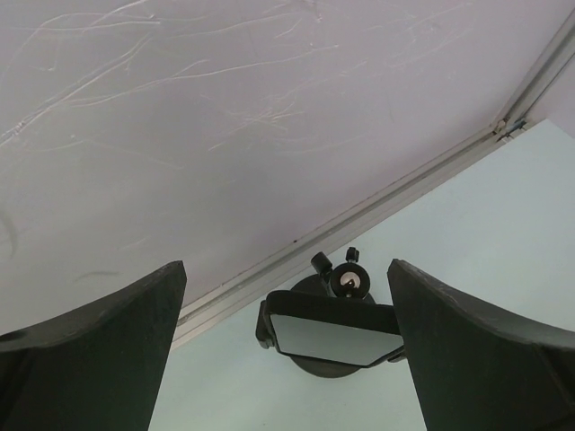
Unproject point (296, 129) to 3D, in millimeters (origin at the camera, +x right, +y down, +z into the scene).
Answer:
(4, -74, 292)

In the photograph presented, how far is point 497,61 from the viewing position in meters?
0.401

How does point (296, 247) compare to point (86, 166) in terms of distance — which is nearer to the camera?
point (86, 166)

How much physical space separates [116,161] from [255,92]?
0.100m

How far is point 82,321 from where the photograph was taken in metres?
0.085

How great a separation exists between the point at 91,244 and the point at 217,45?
0.174 meters

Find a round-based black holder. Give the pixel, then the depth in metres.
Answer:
(328, 337), 0.184 metres

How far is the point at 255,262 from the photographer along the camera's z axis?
462mm

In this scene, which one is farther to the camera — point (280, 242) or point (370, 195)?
point (370, 195)

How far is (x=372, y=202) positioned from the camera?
503 millimetres

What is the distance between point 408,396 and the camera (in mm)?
356

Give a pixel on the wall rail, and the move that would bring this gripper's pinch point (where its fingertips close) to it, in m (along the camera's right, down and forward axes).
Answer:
[404,193], offset (0.162, -0.053, 0.344)

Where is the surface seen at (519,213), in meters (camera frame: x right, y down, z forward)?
(0.299, -0.007, 0.454)

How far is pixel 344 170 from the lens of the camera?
15.69 inches

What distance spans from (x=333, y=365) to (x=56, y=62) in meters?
0.335

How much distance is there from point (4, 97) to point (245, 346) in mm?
306

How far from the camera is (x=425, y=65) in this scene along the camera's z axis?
0.323m

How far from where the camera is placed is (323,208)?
0.450 meters

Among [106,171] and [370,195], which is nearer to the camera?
[106,171]
